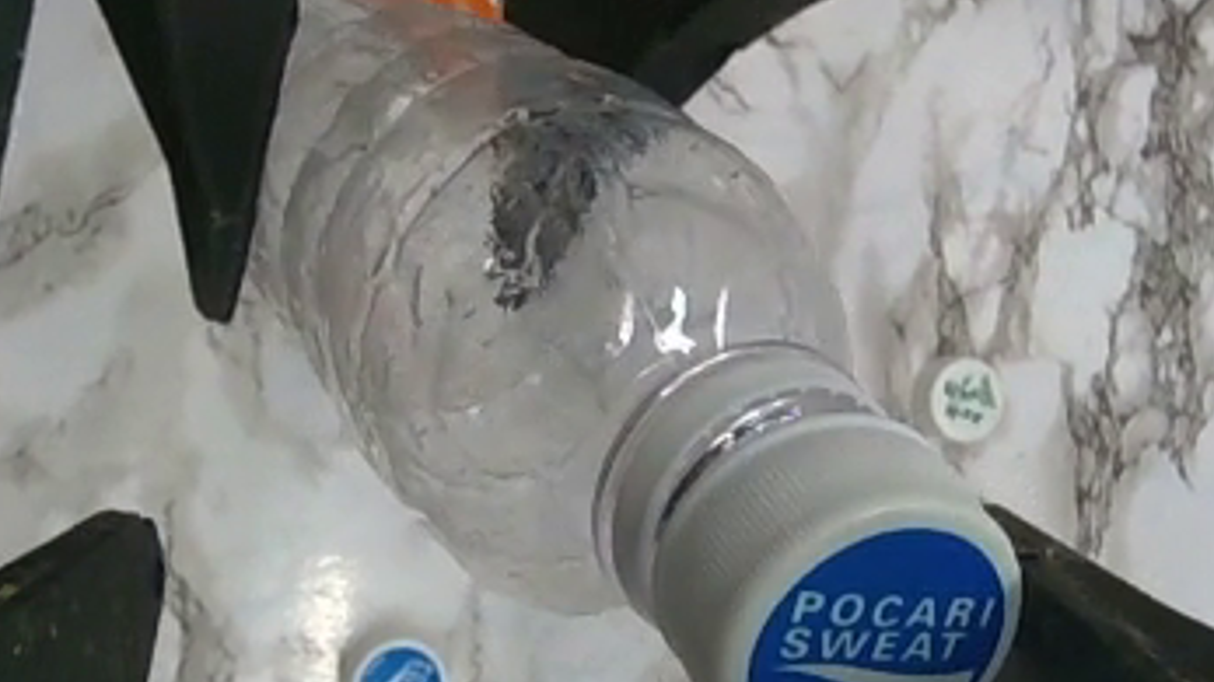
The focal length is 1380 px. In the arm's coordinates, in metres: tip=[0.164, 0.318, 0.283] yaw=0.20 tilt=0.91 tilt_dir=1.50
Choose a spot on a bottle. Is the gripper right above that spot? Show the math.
Bottle: at (572, 320)
Spot straight below the gripper: (544, 542)
Gap right in the picture: about 0.005 m
Gap up in the picture: about 0.025 m
Picture right, in the arm's axes = (cos(yaw), sin(yaw)) = (cos(0.20), sin(0.20)) = (0.980, 0.199)
Picture up, in the arm's axes = (-sin(yaw), cos(yaw)) = (-0.199, 0.980)
Move = gap right * picture right + gap up * picture up = 0.005 * (0.980, 0.199) + 0.025 * (-0.199, 0.980) = (0.000, 0.025) m
Goal = tip + move = (0.164, 0.318) + (0.000, 0.025) = (0.164, 0.343) m
Length of the move = sqrt(0.000^2 + 0.025^2) = 0.025 m
Lined up (within 0.02 m)? 0.025 >= 0.02, so no
